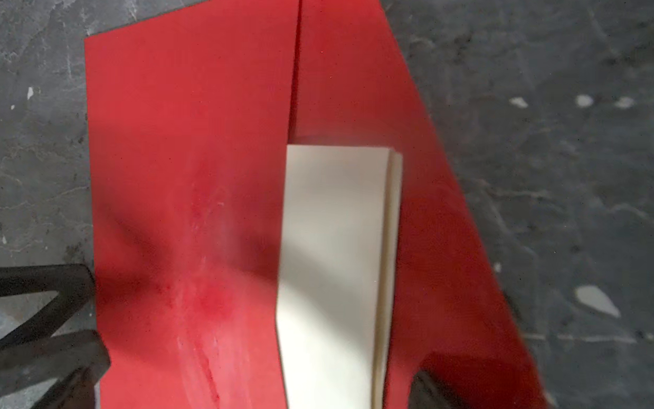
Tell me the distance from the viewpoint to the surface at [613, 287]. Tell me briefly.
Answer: Somewhere near 10.6 centimeters.
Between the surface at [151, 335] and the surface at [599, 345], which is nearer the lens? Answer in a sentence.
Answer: I'd say the surface at [599, 345].
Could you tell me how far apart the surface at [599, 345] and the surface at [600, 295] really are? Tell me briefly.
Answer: Roughly 1.2 centimeters in a straight line.
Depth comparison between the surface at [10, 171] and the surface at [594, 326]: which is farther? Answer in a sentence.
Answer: It would be the surface at [10, 171].
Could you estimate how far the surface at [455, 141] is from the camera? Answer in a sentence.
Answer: That's 11.1 centimeters.
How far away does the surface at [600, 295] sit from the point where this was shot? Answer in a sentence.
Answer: It's about 10.6 centimeters away.
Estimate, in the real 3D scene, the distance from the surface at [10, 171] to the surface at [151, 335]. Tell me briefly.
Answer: ~12.0 centimeters
